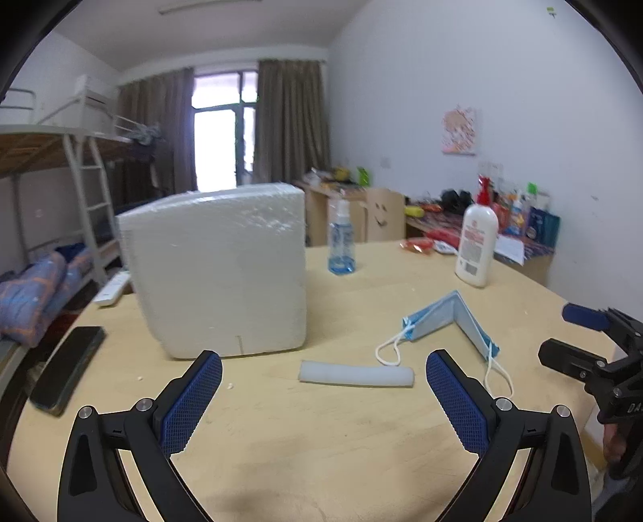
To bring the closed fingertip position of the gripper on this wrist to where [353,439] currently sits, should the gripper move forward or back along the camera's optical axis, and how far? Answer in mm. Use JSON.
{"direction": "forward", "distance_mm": 30}

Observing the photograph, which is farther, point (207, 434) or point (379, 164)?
point (379, 164)

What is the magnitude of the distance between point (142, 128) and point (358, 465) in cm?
323.1

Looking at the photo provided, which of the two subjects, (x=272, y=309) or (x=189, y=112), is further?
(x=189, y=112)

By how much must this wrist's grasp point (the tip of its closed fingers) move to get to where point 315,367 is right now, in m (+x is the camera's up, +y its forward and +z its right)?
(-0.047, 0.092, -0.007)

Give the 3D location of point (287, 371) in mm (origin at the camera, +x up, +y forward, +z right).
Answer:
(-90, 230, -36)

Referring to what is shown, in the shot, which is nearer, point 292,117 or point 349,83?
point 349,83

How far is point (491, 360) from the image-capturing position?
21.0 centimetres

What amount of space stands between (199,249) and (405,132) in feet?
6.544

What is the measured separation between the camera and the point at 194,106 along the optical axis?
8.647ft

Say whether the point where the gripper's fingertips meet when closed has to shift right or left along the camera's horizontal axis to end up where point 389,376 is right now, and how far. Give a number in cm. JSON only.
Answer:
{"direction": "right", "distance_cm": 6.1}

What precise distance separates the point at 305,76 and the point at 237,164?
1.735 metres

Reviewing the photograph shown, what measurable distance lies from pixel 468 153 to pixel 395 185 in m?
0.859

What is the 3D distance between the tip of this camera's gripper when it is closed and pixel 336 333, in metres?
0.160

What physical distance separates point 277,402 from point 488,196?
0.438m

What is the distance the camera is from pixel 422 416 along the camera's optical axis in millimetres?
175

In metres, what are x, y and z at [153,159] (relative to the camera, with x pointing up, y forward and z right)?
(1.504, 2.280, -2.116)

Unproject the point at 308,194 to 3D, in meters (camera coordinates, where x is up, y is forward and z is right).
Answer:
(0.943, 2.620, -0.160)

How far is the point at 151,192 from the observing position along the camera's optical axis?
2.778 meters

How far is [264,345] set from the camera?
24.3 centimetres

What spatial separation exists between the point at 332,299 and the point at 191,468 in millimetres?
282

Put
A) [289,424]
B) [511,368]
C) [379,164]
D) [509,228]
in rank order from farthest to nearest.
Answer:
[379,164] > [509,228] > [511,368] > [289,424]

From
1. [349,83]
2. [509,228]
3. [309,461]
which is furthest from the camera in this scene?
[349,83]

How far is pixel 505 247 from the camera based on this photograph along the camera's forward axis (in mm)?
637

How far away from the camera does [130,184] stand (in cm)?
262.5

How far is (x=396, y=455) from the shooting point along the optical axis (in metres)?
0.144

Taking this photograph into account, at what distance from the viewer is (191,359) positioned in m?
0.234
